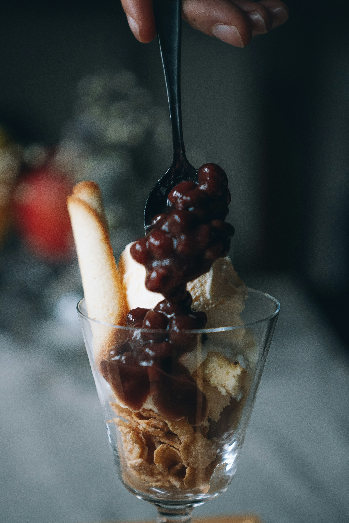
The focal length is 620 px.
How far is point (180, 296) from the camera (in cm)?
23.6
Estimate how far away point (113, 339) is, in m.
0.241
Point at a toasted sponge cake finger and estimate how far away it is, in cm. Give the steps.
Pixel: (97, 264)
Opposite edges: (82, 183), (104, 357)
Apparent span = sqrt((104 - 82)^2 + (357 - 183)^2) = 175 px
Physical span: about 7.6 cm
Distance = focal length * physical span / apparent span = 620 * 7.6 / 175 = 26.9 cm
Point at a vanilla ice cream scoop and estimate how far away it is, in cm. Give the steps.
Pixel: (202, 290)
Opposite edges: (121, 277), (244, 299)
Apparent span = sqrt((244 - 121)^2 + (299 - 277)^2) = 125 px
Physical span: about 5.3 cm
Distance = focal length * physical span / apparent span = 620 * 5.3 / 125 = 26.3 cm
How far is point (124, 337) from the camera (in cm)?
23.6
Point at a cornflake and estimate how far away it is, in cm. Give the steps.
Pixel: (198, 451)
Opposite edges: (179, 447), (215, 455)
Apparent span = sqrt((215 - 179)^2 + (455 - 447)^2) = 37 px
Physical span: about 1.4 cm
Distance = focal length * physical span / apparent span = 620 * 1.4 / 37 = 23.5 cm
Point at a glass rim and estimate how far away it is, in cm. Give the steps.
Pixel: (194, 331)
Opposite edges: (79, 315), (277, 314)
Apparent span = sqrt((277 - 79)^2 + (315 - 314)^2) = 198 px
Physical span: about 7.3 cm
Distance = focal length * physical span / apparent span = 620 * 7.3 / 198 = 22.9 cm
